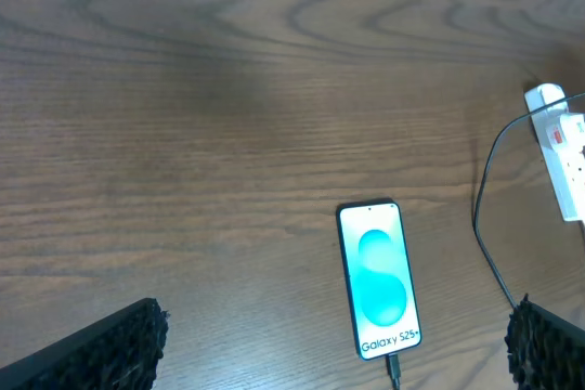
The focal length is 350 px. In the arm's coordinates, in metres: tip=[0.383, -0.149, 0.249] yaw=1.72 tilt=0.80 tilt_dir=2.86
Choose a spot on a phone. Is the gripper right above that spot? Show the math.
Phone: at (369, 220)
Going straight down, the gripper lands at: (228, 294)
Gap right in the image ≈ 0.140 m
Gap up in the image ≈ 0.078 m
Image right, in the arm's axes = (cos(yaw), sin(yaw)) = (cos(1.72), sin(1.72)) = (-0.149, 0.989)
Image up, in the arm's axes = (-sin(yaw), cos(yaw)) = (-0.989, -0.149)
Move = gap right × image right + gap up × image up = 0.140 × (-0.149, 0.989) + 0.078 × (-0.989, -0.149) = (-0.098, 0.127) m
Target = tip + move = (0.383, -0.149) + (-0.098, 0.127) = (0.285, -0.022) m
Length of the move = √((-0.098)² + 0.127²) = 0.160 m
Lined up (within 0.02 m)? 0.160 ≥ 0.02, so no
